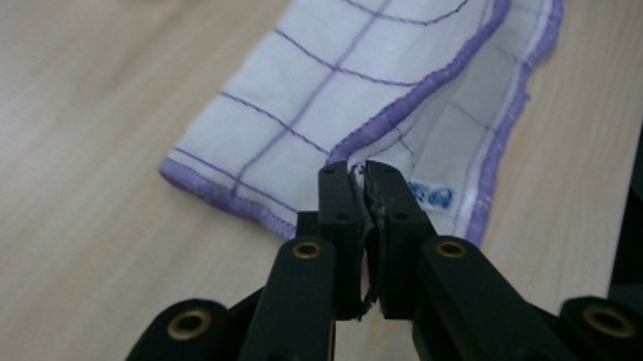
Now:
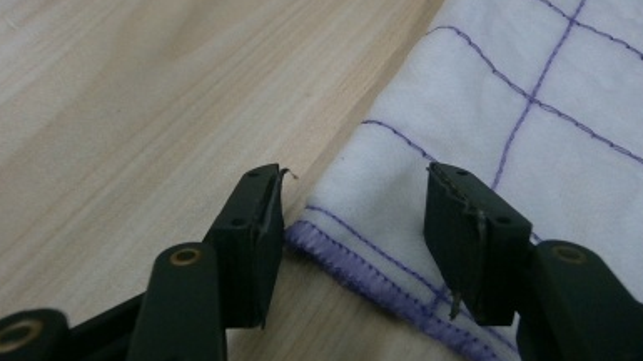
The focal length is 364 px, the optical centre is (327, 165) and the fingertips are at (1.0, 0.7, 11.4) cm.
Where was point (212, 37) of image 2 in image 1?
[138, 74]
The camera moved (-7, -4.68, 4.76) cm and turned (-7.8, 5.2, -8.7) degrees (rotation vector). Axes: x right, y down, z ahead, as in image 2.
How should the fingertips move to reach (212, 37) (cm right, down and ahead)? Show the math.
In image 1: (138, 74)
Lens distortion: small
Corrected for the turn = (138, 74) rotated by (7.8, -5.2, 8.7) degrees = (105, -21)
Disparity in x = 105 - 212 = -107 px
Pixels from centre = 105 - 327 = -222 px
Depth = (focal length · move right - pixels from centre · move ahead) / disparity = (364 · (-7) - (-222) · 4.76) / (-107) = (-2548 - (-1056.72)) / (-107) = -1491.28 / (-107) = 13.9 cm
Right of the camera = (x - centre x) · depth / focal length = (212 - 327) · 13.9 / 364 = -4.4 cm
Down from the camera = (y - centre y) · depth / focal length = (37 - 165) · 13.9 / 364 = -4.9 cm
From the fingertips = (right, down, depth) - fingertips = (-4.4, -4.9, 13.9) - (1.0, 0.7, 11.4) = (-5.4, -5.6, 2.5) cm
Between the fingers? no
